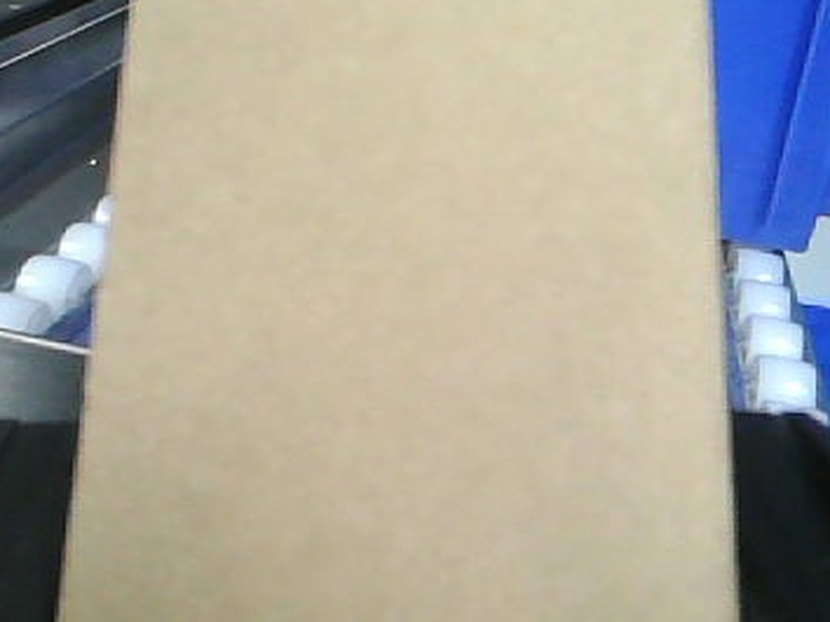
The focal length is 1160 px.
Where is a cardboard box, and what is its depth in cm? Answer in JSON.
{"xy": [409, 240], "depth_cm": 8.8}
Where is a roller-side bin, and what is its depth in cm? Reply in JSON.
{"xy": [819, 29], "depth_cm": 54.5}
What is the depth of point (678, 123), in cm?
8.9
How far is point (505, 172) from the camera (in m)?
0.09
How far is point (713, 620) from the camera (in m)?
0.08
